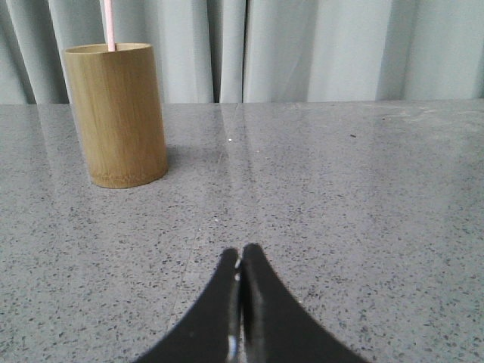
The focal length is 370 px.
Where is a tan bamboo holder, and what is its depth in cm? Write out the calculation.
Location: (113, 83)
Edges: (108, 51), (126, 187)
Size in the image = √((126 − 108)² + (187 − 51)²) = 137 px
Real size ≈ 12.6 cm
Distance from the camera = focal length × real size ÷ size in the image = 370 × 12.6 ÷ 137 = 34.0 cm
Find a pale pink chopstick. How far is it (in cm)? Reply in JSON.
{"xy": [110, 18], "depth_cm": 37.3}
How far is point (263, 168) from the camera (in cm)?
40.5
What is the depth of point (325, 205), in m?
0.327
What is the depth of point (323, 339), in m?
0.066
